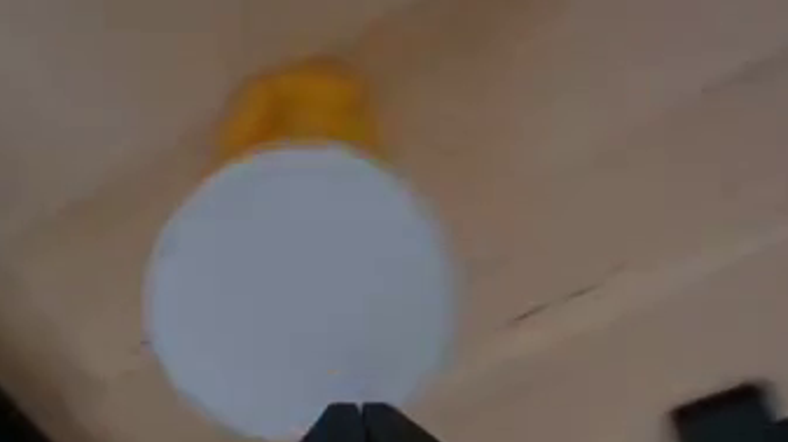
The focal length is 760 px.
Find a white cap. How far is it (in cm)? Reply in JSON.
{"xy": [302, 270], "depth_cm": 10.9}
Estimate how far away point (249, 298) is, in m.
0.110
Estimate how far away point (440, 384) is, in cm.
20.3
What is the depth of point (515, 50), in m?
0.156
